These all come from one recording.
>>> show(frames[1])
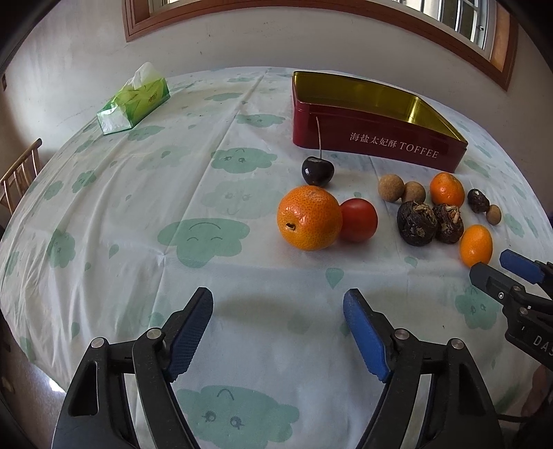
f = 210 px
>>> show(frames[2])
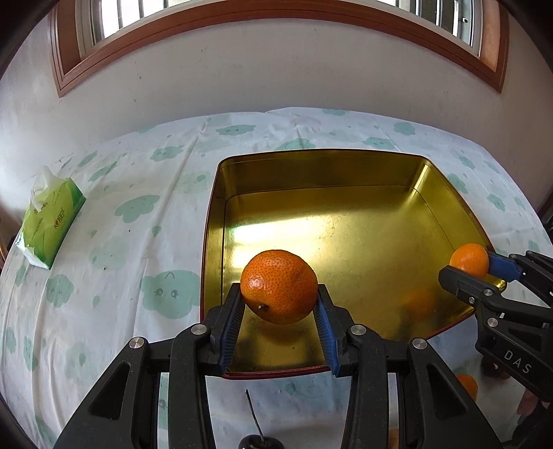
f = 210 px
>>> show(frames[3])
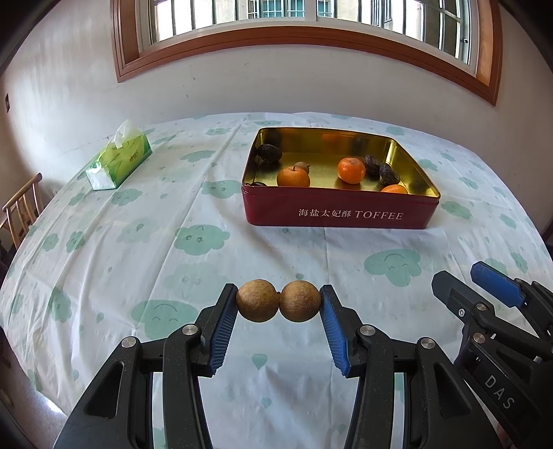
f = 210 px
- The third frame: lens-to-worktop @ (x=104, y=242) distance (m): 0.224
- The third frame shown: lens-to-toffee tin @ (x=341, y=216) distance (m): 0.222
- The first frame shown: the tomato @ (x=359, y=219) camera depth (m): 0.134
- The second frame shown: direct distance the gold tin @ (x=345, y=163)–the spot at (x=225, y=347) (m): 0.194
